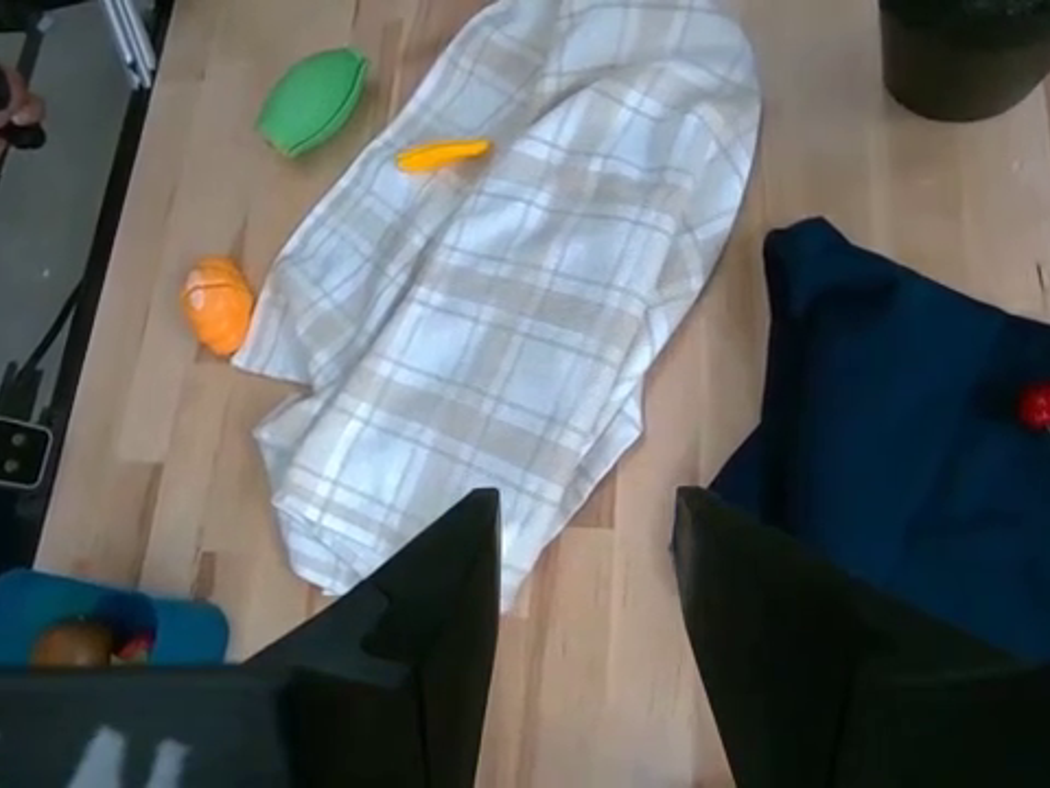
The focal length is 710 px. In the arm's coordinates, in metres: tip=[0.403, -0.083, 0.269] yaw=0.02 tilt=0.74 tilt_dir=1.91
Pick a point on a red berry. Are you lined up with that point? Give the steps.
Red berry: at (1046, 406)
Going straight down, the gripper lands at: (704, 603)
Gap right in the picture ≈ 0.161 m
Gap up in the picture ≈ 0.082 m
Picture right, in the arm's axes = (cos(yaw), sin(yaw)) = (cos(0.02), sin(0.02)) = (1.000, 0.020)
Picture up, in the arm's axes = (-sin(yaw), cos(yaw)) = (-0.020, 1.000)
Move = gap right × picture right + gap up × picture up = 0.161 × (1.000, 0.020) + 0.082 × (-0.020, 1.000) = (0.159, 0.085) m
Goal = tip + move = (0.403, -0.083) + (0.159, 0.085) = (0.562, 0.002) m
Length of the move = √(0.159² + 0.085²) = 0.180 m
Lined up (within 0.02 m)? 0.180 ≥ 0.02, so no
